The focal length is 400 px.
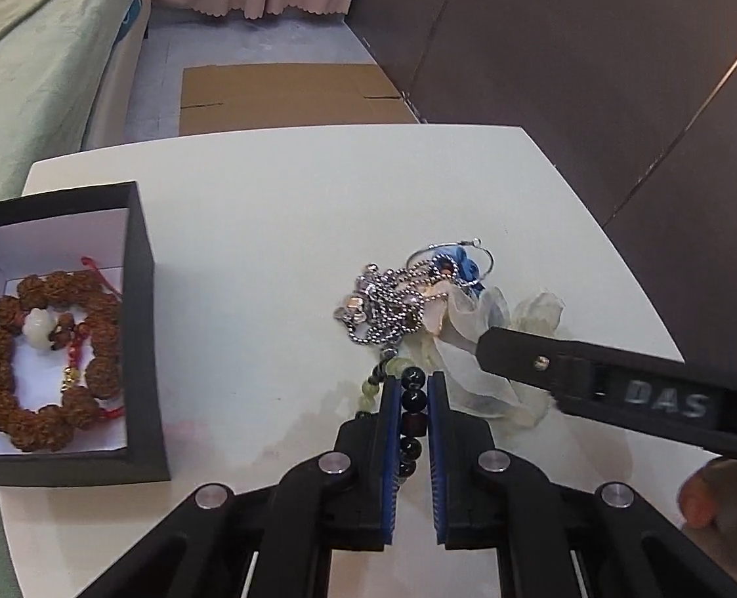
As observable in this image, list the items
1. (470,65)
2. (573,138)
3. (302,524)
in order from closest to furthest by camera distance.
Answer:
(302,524) < (573,138) < (470,65)

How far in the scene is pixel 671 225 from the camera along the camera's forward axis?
1.672 ft

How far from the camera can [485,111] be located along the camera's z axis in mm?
858

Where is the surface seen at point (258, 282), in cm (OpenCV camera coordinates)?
(-5.9, -0.8, 20.9)

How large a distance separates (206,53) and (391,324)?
1359 millimetres

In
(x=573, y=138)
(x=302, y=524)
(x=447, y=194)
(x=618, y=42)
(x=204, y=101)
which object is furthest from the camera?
(x=204, y=101)

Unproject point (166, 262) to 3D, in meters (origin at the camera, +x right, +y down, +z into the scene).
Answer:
(-0.111, -0.019, 0.201)

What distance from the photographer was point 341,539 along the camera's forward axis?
0.066m

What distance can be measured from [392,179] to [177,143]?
0.158 meters

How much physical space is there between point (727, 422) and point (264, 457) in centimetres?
16.9

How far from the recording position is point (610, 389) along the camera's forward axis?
0.098 metres

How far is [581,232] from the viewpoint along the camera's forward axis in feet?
0.973

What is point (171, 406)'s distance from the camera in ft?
0.538

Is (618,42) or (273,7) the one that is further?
(273,7)

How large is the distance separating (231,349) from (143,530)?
0.318ft

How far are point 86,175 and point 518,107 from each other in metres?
0.819

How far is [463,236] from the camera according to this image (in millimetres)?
263

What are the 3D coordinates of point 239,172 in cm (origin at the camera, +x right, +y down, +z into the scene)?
(-8.6, -8.2, 24.7)

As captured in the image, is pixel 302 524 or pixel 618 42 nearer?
pixel 302 524

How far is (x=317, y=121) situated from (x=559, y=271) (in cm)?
91.9

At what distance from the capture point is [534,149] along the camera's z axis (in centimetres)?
34.8

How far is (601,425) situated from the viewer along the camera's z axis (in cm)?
20.7

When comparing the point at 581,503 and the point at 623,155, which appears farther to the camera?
the point at 623,155
